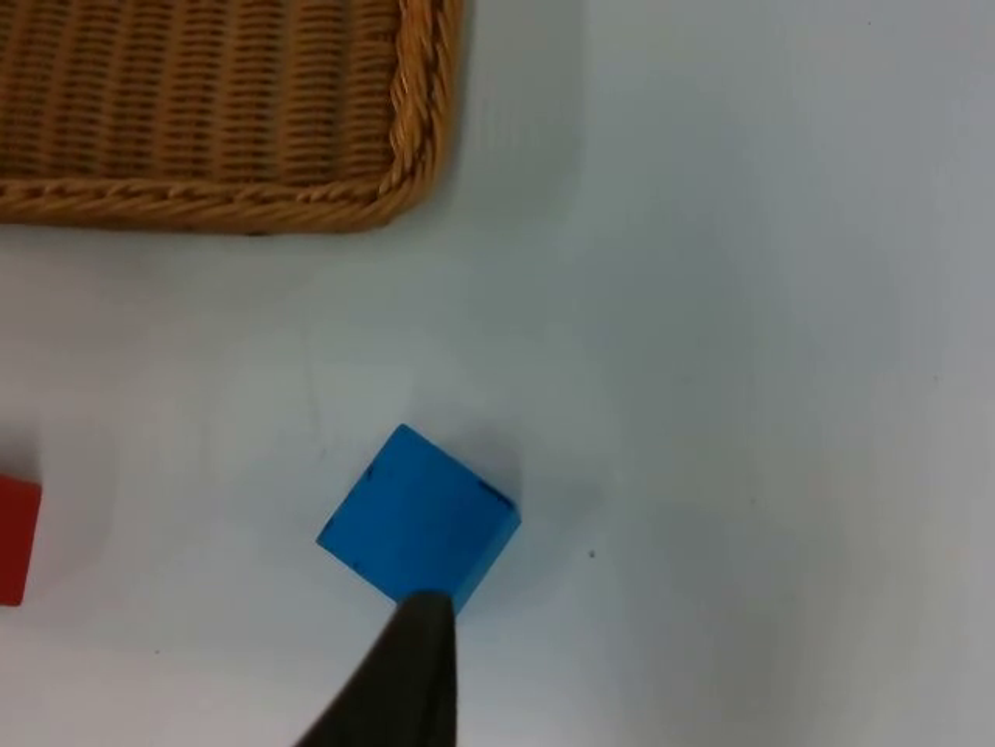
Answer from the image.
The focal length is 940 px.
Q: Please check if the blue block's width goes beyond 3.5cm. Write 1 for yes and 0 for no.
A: 1
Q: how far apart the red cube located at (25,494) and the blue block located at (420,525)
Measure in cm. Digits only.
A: 16
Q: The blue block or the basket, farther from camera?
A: basket
